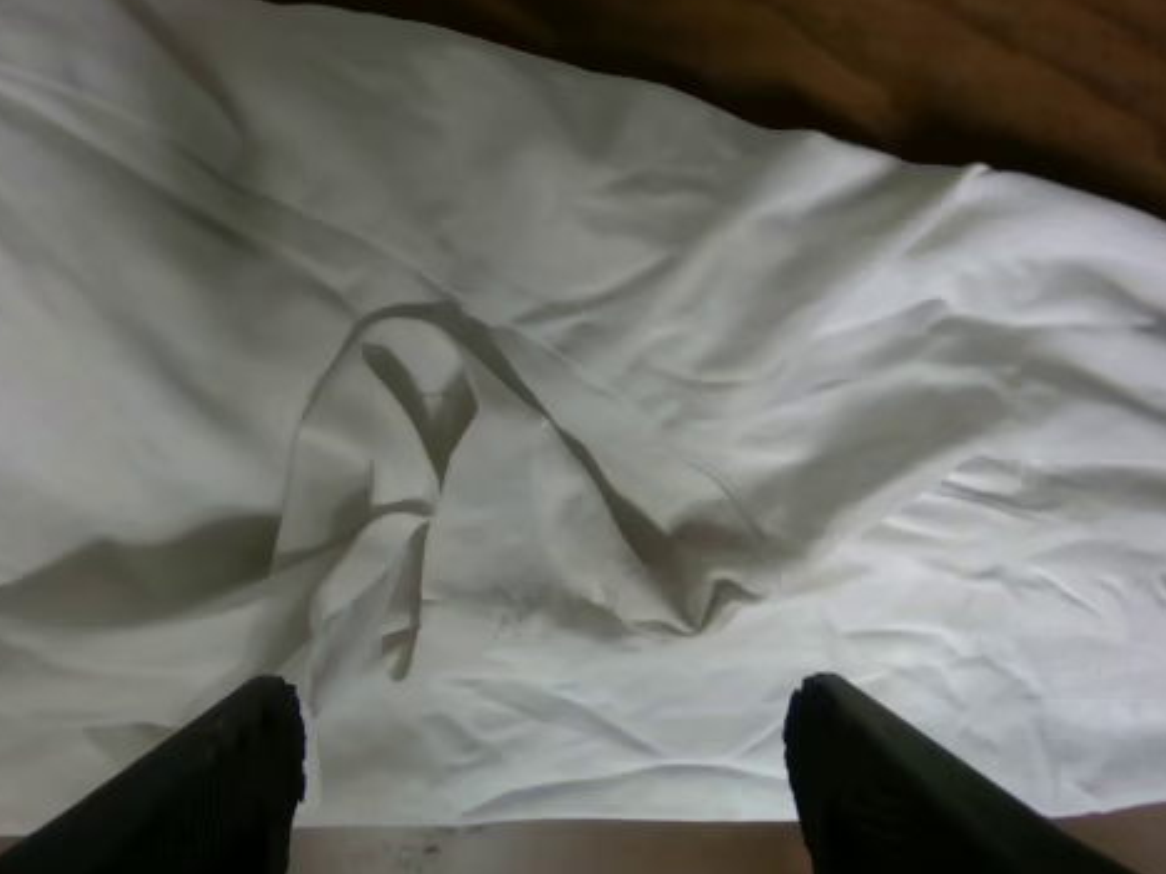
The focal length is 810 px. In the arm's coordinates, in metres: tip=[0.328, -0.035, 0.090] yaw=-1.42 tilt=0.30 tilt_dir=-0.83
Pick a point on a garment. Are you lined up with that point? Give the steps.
Garment: pixel (333, 355)
Spot straight below the gripper: (445, 480)
Gap right in the image ≈ -0.021 m
Gap up in the image ≈ 0.028 m
Image right, in the arm's axes = (cos(yaw), sin(yaw)) = (cos(-1.42), sin(-1.42)) = (0.150, -0.989)
Image up, in the arm's axes = (-sin(yaw), cos(yaw)) = (0.989, 0.150)
Move = gap right * image right + gap up * image up = -0.021 * (0.150, -0.989) + 0.028 * (0.989, 0.150) = (0.025, 0.025) m
New position = tip + move = (0.328, -0.035) + (0.025, 0.025) = (0.353, -0.010) m
Length of the move = sqrt(0.025^2 + 0.025^2) = 0.035 m
Lined up (within 0.02 m)? 0.035 >= 0.02, so no
